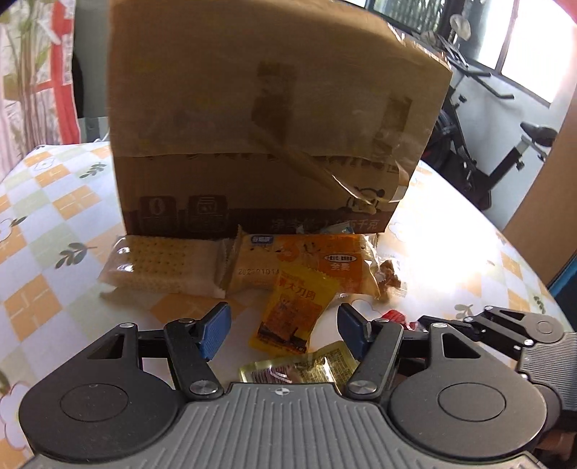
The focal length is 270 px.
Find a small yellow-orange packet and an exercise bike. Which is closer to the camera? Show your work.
Small yellow-orange packet: at (303, 292), depth ≈ 18.9 cm
Exercise bike: at (447, 155), depth ≈ 133.7 cm
Depths: 18.9 < 133.7
Closer: small yellow-orange packet
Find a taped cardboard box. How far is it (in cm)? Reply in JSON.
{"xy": [275, 116], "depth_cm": 18.2}
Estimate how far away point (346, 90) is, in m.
0.177
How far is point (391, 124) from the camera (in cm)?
20.8
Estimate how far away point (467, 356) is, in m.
0.069
